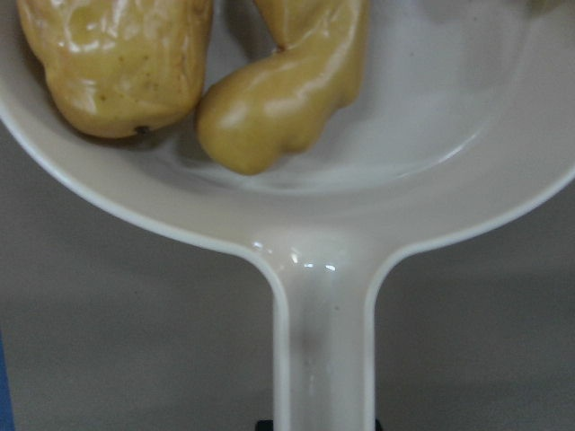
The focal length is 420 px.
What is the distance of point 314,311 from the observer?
139 millimetres

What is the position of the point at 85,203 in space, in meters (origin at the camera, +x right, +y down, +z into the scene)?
(-0.090, -0.007, 0.186)

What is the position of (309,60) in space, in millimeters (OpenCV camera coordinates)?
(8, -57, 152)

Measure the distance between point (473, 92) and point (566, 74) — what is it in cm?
3.6

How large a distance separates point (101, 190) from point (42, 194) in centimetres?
7.2

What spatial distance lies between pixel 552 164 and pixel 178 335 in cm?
17.8

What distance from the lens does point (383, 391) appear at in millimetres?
230

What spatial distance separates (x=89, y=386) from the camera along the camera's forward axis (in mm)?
207

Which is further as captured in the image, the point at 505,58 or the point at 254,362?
the point at 254,362

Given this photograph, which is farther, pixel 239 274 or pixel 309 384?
pixel 239 274

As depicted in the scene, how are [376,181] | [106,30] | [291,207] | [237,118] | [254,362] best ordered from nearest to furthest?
[106,30] → [237,118] → [291,207] → [376,181] → [254,362]

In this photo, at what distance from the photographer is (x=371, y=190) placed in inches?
7.31

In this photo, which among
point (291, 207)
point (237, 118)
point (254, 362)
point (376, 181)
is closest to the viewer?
point (237, 118)

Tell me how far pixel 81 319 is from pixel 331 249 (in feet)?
0.429

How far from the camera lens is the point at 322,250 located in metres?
0.144

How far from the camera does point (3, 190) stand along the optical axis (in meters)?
0.181

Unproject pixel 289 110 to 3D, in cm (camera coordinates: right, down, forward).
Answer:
(0.1, -3.9, 15.2)

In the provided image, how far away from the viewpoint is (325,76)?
15.3cm

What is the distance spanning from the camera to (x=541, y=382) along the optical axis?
24.2cm

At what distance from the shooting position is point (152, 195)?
14.8 cm

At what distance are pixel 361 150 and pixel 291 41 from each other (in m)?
0.062

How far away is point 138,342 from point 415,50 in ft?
0.619

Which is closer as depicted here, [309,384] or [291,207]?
[309,384]
